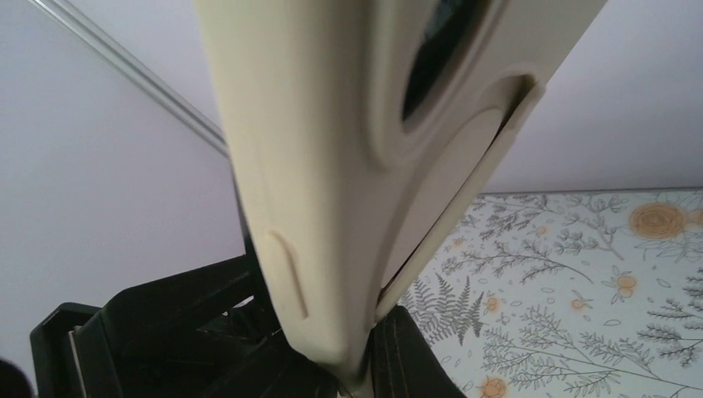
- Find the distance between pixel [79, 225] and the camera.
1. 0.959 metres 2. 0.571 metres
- 2
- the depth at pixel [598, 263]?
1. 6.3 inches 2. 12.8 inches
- 2
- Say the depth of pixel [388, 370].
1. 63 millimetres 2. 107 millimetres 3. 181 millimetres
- 1
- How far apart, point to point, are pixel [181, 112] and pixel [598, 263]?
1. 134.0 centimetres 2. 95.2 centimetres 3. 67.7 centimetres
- 3
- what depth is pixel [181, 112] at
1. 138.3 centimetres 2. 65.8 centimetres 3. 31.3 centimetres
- 2
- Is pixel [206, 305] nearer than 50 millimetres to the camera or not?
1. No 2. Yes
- 1
